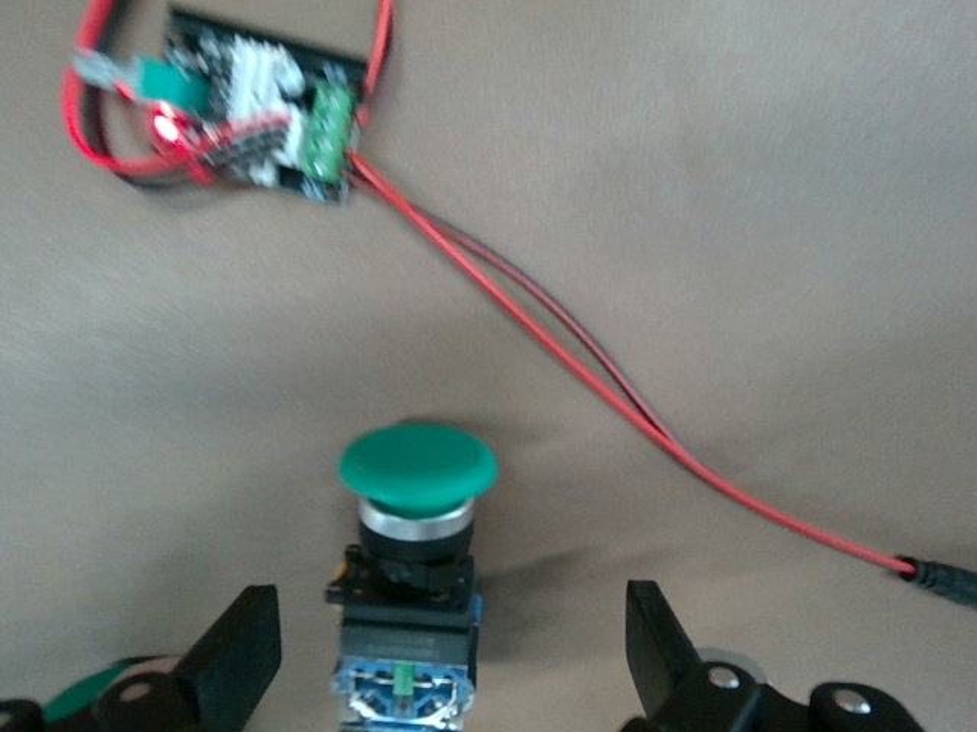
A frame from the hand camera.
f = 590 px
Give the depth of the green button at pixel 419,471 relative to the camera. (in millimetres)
About 145 mm.

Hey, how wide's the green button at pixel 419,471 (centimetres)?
About 4 cm across.

